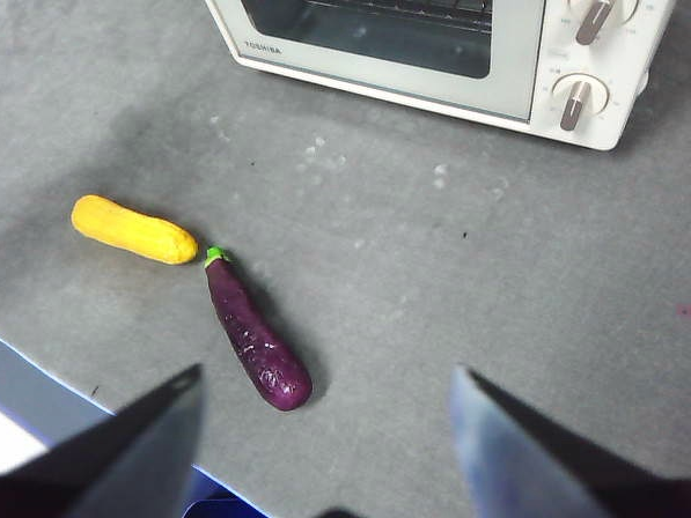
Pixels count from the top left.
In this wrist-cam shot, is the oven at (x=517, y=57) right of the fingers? Yes.
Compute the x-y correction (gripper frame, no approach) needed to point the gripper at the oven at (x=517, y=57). 13 cm to the right and 8 cm up.
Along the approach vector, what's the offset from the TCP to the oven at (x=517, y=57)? 28 cm.
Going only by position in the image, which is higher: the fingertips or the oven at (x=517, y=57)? The oven at (x=517, y=57).
